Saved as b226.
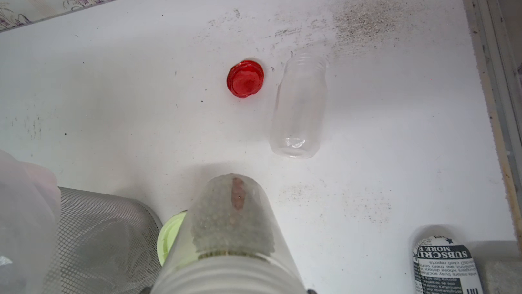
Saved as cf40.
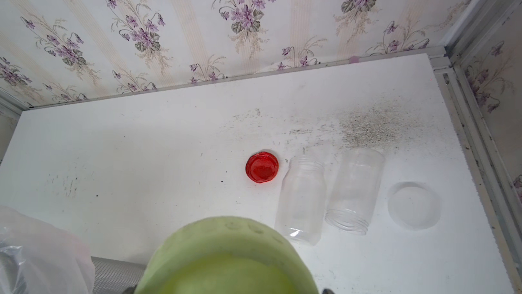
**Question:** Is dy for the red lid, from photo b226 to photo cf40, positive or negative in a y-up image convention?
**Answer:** negative

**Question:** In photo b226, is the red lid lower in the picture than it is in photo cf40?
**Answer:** no

